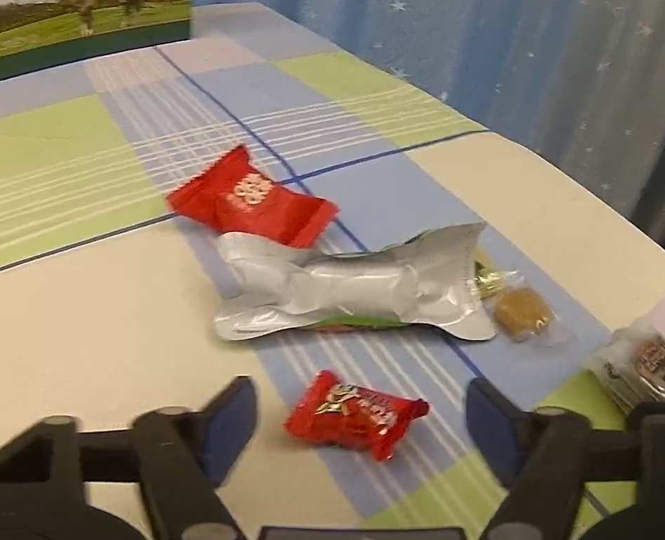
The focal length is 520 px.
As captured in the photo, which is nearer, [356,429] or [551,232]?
[356,429]

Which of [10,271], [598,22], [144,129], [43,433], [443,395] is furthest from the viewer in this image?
[598,22]

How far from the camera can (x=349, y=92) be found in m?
0.38

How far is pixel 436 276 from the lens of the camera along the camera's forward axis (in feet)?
0.70

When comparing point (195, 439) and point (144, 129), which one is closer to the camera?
point (195, 439)

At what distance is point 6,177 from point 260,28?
1.085ft

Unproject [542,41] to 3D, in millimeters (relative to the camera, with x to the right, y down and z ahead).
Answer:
(376, -416, 834)

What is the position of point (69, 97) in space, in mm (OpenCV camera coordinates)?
(-200, -128, 344)

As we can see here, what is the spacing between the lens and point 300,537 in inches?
2.40

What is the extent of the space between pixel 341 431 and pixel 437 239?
0.09m

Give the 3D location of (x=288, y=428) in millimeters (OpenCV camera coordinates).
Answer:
(-15, 52, 165)

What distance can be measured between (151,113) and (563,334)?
0.29 meters

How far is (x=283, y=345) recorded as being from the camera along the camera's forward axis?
20.1 centimetres

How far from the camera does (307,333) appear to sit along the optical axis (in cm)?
20.7

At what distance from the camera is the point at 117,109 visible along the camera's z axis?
0.33 m

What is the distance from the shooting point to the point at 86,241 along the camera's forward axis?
9.11 inches

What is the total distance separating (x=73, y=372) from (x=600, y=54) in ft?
3.21

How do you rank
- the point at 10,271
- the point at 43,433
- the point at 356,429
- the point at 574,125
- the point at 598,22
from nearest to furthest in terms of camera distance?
the point at 43,433 → the point at 356,429 → the point at 10,271 → the point at 598,22 → the point at 574,125

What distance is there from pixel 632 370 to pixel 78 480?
18.2cm

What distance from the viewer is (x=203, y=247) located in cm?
23.7

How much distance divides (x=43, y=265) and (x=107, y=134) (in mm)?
124

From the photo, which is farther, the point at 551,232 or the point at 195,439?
the point at 551,232

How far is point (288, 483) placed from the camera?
0.16 metres
